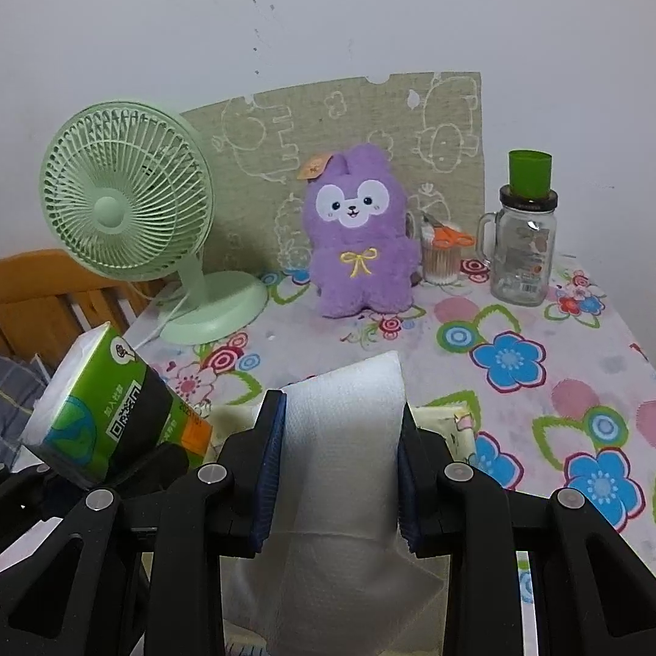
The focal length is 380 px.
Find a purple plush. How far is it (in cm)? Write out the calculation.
Position in the image: (361, 236)
Edges: (308, 238), (405, 225)
Span in the image = √((405 − 308)² + (238 − 225)²) = 98 px
Actual span ≈ 12.2 cm
Depth = focal length × actual span / span in the image = 380 × 12.2 / 98 = 47.3 cm
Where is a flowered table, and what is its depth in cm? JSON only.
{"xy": [580, 395], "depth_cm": 30.0}
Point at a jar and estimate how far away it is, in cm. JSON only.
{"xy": [522, 249], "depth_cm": 39.2}
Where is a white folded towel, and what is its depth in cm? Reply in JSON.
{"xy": [342, 438], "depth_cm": 9.4}
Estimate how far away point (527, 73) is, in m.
0.389
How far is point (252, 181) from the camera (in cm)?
53.1
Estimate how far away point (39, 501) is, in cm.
9.1
